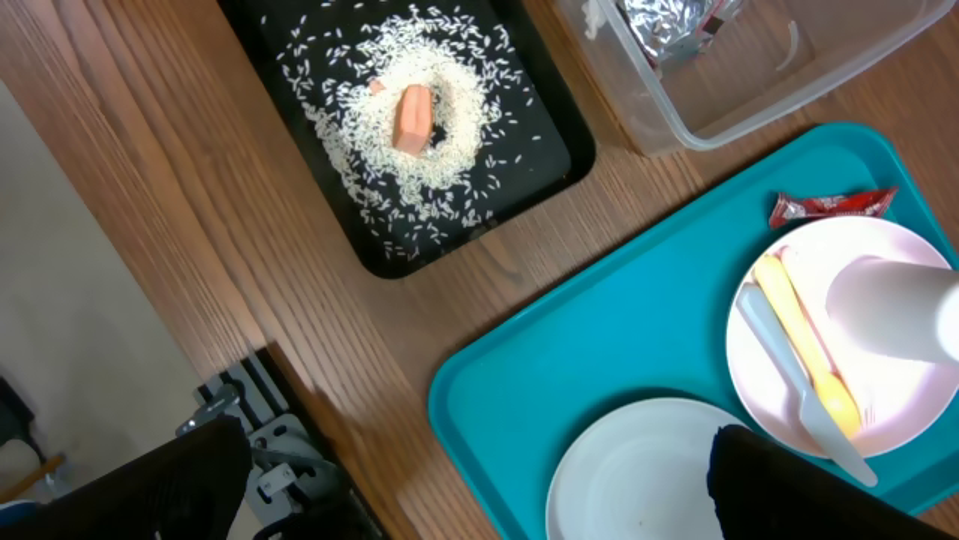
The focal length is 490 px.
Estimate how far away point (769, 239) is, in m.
0.381
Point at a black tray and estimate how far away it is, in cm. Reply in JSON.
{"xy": [523, 135], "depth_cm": 37.6}
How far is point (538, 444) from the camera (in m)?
0.389
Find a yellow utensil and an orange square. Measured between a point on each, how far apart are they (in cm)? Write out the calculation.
Yellow utensil: pixel (803, 345), depth ≈ 37.3 cm
Orange square: pixel (411, 116), depth ≈ 33.5 cm
Difference in the image plane ≈ 34.0 cm
Depth difference = 37.3 - 33.5 = 3.8 cm
Straight-line distance = sqrt(difference in the image plane^2 + depth difference^2) = sqrt(34.0^2 + 3.8^2) = 34.2 cm
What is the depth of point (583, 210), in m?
0.382
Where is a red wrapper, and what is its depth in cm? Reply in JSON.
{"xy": [832, 206], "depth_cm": 37.2}
